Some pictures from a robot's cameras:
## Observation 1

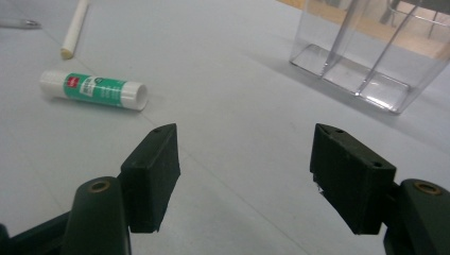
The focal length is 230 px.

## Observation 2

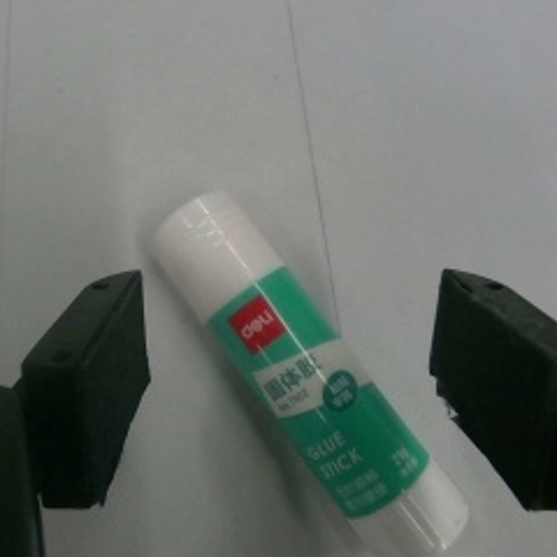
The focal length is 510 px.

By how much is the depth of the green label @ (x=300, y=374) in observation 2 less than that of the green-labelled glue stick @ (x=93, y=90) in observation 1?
93 millimetres
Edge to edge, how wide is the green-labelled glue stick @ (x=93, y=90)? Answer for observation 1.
23 millimetres
